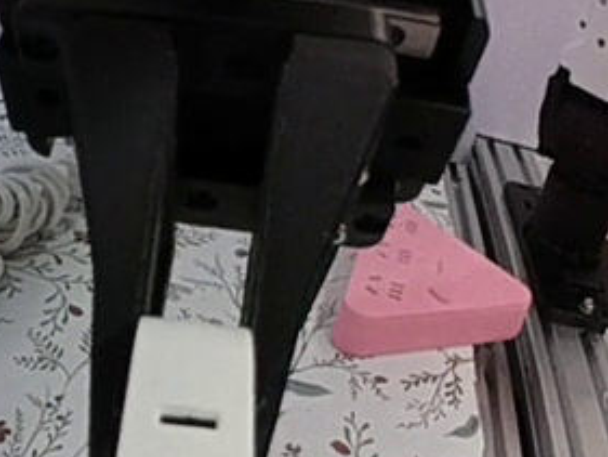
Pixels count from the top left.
Relative to the camera, is the point at (139, 31) nearer than the point at (548, 258)?
yes
How far does the point at (314, 66) lie from the point of view of this shot, in inches? A rough figure will do.
5
How far does the point at (544, 61) sit from the point at (314, 66), in inches? A rough figure will do.
26
Compute the depth of the point at (544, 61) in camera coordinates. In inches, please. A rough figure will do.
28
How far do you reckon the point at (152, 18) is from the point at (567, 360), in inches? A rough figure will do.
16
